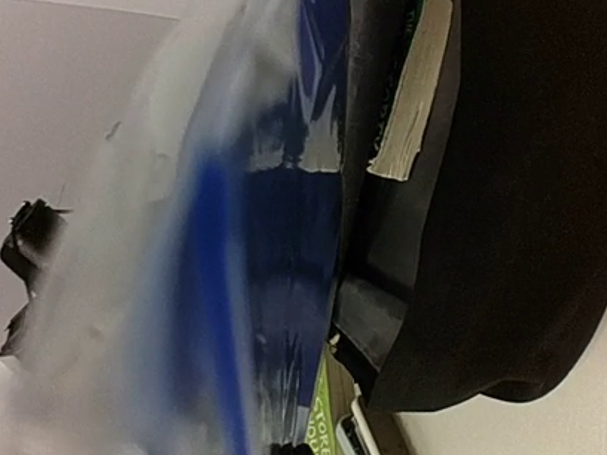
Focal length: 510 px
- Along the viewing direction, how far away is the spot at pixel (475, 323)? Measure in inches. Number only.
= 7.5
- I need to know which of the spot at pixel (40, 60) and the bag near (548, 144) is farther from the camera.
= spot at pixel (40, 60)
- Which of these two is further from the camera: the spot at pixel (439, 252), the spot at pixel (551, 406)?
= spot at pixel (551, 406)
